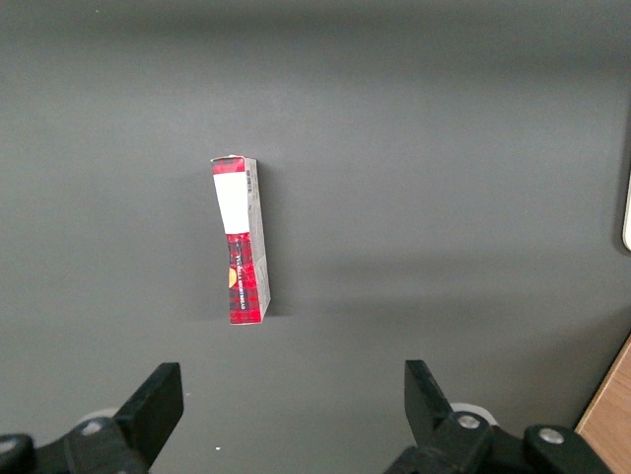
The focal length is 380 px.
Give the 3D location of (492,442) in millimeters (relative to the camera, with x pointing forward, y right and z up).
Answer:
(95, 44, -50)

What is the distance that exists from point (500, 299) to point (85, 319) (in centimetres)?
60.4

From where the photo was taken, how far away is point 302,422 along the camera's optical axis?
594 mm

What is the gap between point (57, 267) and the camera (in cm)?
53.8

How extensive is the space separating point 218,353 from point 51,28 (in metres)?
0.477

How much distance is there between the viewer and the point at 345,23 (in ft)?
1.553

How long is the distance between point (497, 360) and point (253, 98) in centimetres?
51.2

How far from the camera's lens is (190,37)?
1.570 ft

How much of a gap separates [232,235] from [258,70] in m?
0.213

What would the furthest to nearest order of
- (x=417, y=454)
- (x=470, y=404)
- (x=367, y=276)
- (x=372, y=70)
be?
(x=470, y=404)
(x=367, y=276)
(x=372, y=70)
(x=417, y=454)

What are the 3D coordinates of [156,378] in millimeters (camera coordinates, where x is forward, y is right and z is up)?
(124, -53, -45)

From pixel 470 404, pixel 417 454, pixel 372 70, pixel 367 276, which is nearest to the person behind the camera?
pixel 417 454

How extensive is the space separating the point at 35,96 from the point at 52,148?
0.067m

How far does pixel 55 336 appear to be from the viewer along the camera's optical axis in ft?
1.841

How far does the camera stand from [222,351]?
0.566 m

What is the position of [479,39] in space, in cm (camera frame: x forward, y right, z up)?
(47.6, 20.2, 25.4)

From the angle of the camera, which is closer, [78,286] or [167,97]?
[167,97]

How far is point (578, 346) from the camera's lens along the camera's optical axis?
56.7 cm

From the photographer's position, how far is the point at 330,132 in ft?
1.644

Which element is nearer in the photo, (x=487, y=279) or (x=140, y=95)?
(x=140, y=95)

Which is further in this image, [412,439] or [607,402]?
[412,439]

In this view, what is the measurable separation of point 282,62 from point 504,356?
0.521 meters

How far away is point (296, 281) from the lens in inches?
21.41
